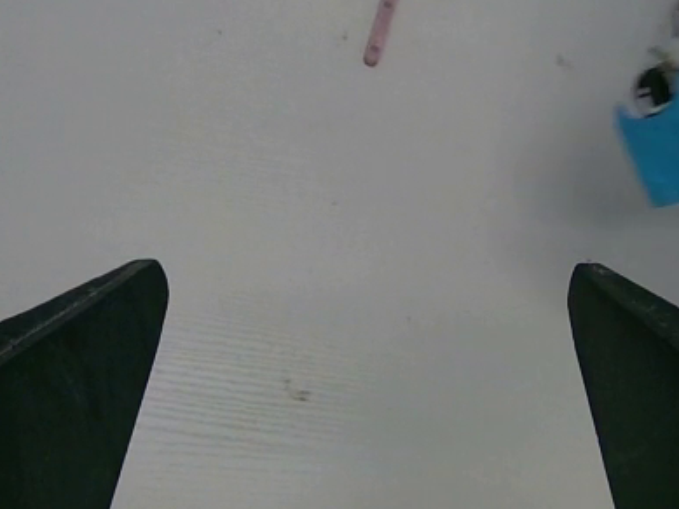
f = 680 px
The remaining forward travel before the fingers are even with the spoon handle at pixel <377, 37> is 35 centimetres.
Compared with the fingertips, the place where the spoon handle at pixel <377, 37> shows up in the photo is higher.
